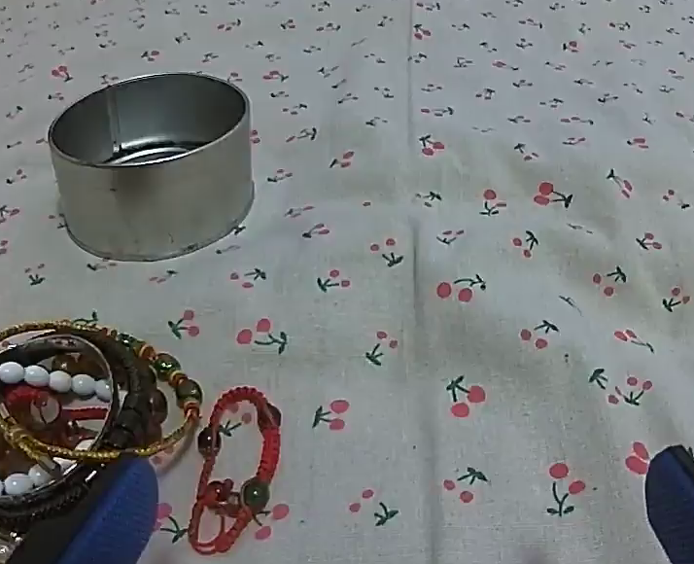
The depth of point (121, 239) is 251 mm.
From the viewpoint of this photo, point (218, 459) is 190 mm away.
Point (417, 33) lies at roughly 399 mm from the camera.
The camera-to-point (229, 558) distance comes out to 162 mm.
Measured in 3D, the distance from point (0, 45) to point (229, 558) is 534 mm.
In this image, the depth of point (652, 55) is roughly 376 mm.
